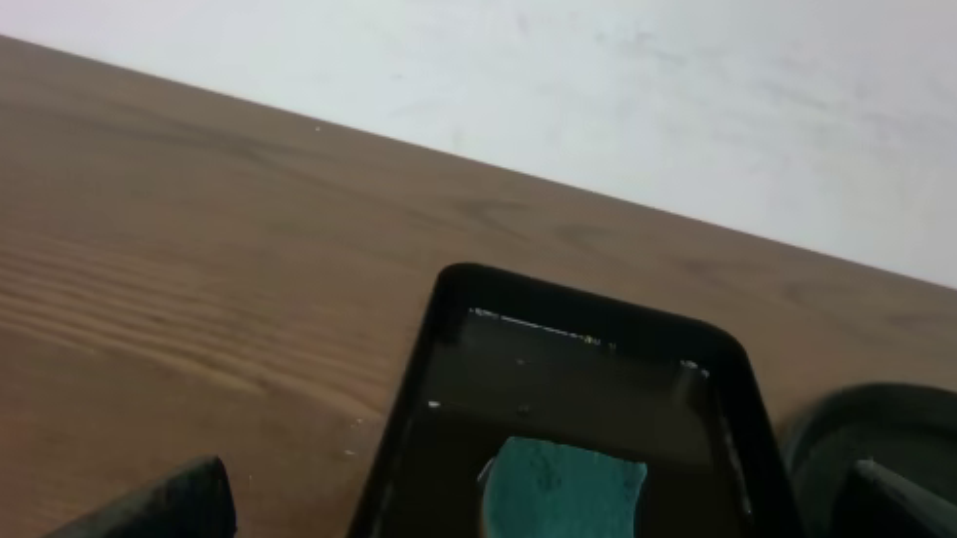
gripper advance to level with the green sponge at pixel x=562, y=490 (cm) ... 12.7
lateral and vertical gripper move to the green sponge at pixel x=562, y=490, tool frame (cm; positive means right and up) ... +1.1, -12.7
